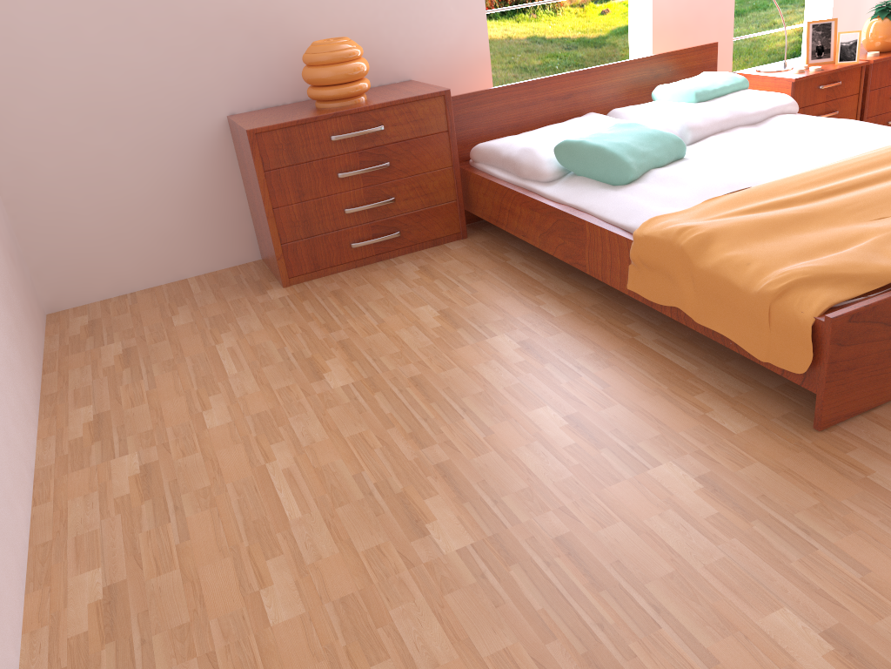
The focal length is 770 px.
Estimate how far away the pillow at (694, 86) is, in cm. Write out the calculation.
Edges: (655, 100), (742, 75)
Real span ≈ 40.2 cm
Span in pixels = √((742 - 655)² + (100 - 75)²) = 91 px
Depth = focal length · real span / span in pixels = 770 · 40.2 / 91 = 340.2 cm
